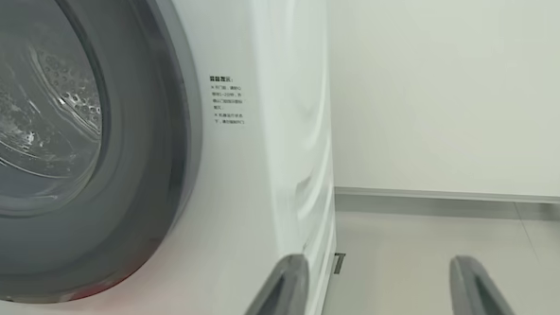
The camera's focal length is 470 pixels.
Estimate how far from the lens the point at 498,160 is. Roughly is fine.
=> 108 cm from the camera.
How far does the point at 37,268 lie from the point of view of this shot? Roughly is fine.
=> Approximately 56 cm.
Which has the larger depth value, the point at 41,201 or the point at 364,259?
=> That's the point at 364,259.
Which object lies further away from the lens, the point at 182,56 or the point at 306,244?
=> The more distant is the point at 306,244.
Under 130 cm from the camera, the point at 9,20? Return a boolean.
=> True
